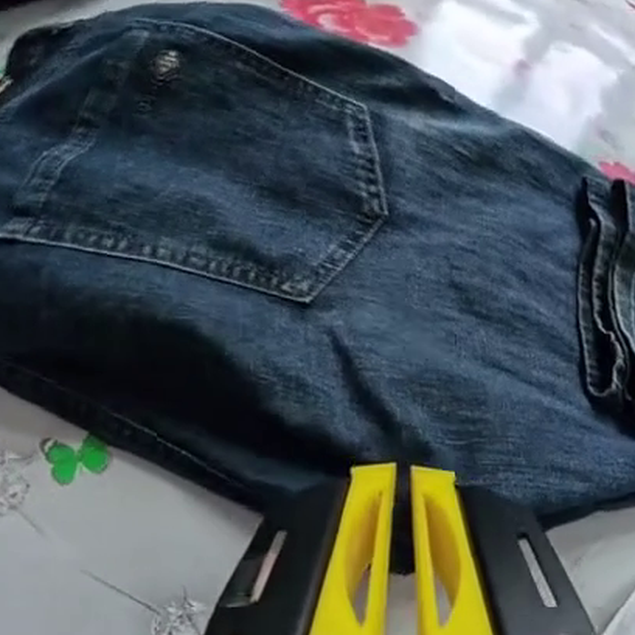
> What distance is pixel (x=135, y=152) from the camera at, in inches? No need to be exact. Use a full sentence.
The camera sees pixel (x=135, y=152) at a depth of 11 inches.
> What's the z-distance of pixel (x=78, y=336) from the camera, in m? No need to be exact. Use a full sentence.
Pixel (x=78, y=336) lies at roughly 0.23 metres from the camera.
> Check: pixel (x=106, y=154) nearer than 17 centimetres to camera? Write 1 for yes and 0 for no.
0
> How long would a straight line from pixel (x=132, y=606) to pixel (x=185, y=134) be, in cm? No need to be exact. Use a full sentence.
In the real scene, pixel (x=132, y=606) and pixel (x=185, y=134) are separated by 30 centimetres, point to point.
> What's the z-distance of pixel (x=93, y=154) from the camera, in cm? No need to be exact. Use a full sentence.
The depth of pixel (x=93, y=154) is 28 centimetres.
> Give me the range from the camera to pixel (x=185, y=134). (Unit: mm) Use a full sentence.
From the lens, pixel (x=185, y=134) is about 312 millimetres away.
